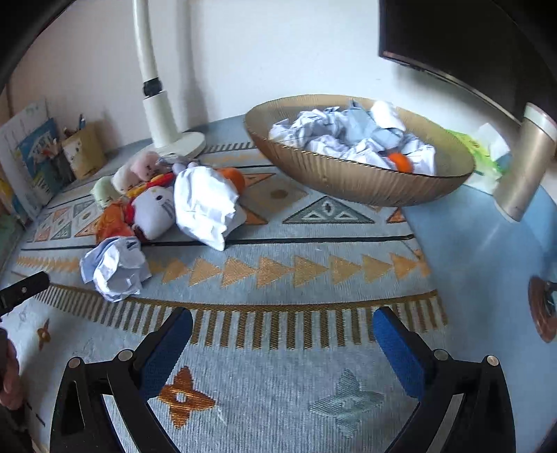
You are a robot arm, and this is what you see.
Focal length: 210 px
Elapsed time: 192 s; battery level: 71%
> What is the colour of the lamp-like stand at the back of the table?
The stand is white.
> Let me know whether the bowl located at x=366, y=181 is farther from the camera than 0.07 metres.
Yep
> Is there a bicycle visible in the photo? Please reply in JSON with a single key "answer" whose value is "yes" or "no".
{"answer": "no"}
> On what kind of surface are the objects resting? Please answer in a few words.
A table with a patterned cloth
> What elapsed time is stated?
The stated elapsed time is 192 s.
